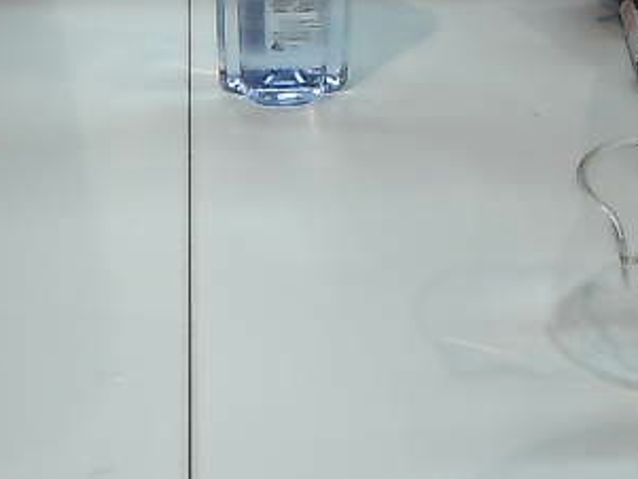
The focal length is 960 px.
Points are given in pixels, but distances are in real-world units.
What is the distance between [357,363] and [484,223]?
9.7 cm

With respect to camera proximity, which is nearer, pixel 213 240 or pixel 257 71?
pixel 213 240

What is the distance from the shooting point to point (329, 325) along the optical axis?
32.1 cm

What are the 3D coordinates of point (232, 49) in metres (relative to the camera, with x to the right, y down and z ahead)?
(-0.041, -0.088, 0.460)

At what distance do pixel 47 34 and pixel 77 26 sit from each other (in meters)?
0.019

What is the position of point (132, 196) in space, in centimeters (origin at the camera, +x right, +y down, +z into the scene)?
(-7.5, -1.8, 38.8)

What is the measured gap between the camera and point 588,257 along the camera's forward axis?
0.358m

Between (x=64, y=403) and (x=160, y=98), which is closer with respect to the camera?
(x=64, y=403)

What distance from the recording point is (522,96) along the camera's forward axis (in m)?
0.467

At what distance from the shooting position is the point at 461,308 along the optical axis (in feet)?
1.084

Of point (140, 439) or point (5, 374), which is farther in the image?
point (5, 374)

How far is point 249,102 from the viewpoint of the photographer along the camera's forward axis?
460 mm

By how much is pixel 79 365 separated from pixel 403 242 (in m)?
0.131

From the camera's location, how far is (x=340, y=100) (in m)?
0.463

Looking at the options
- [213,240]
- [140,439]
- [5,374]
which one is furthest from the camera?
[213,240]

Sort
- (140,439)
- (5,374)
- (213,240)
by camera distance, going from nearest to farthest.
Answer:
(140,439), (5,374), (213,240)

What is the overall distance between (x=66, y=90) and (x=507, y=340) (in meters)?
0.261

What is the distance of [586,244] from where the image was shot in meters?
0.365

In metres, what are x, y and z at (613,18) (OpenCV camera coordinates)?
(0.155, -0.116, 0.548)

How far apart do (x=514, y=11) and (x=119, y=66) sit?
21.8 centimetres

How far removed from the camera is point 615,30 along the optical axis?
0.531m

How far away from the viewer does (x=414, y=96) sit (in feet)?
1.530
